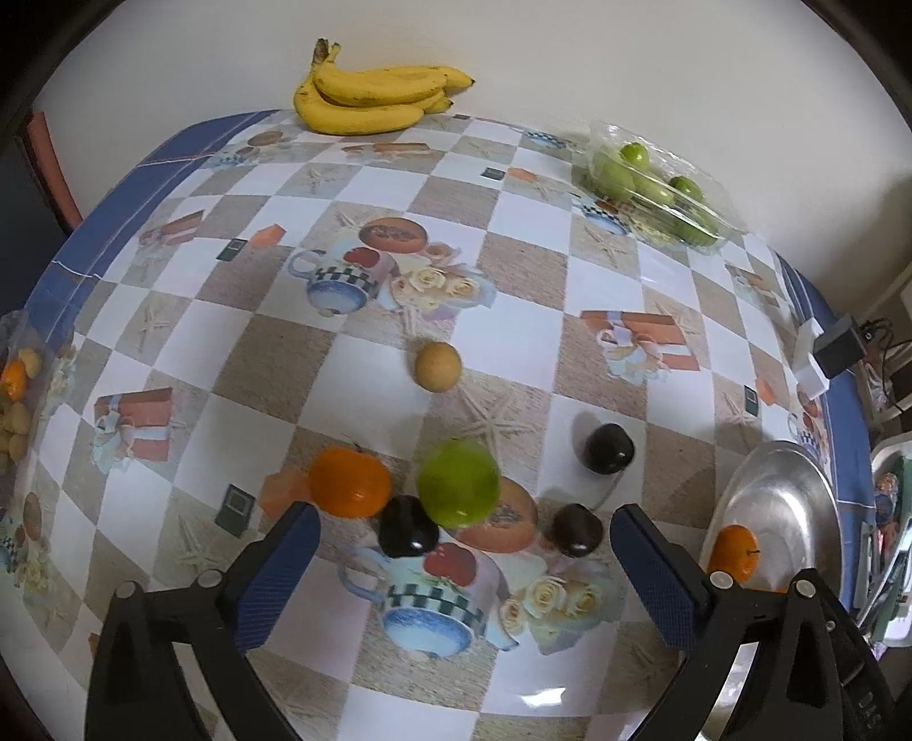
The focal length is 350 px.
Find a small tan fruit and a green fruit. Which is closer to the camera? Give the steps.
Small tan fruit: at (438, 363), depth: about 17.9 cm
Green fruit: at (682, 183), depth: about 30.1 cm
Comparison: 17.9 < 30.1
Answer: small tan fruit
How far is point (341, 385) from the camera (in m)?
0.190
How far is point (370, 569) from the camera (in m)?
0.154
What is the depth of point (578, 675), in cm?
14.0
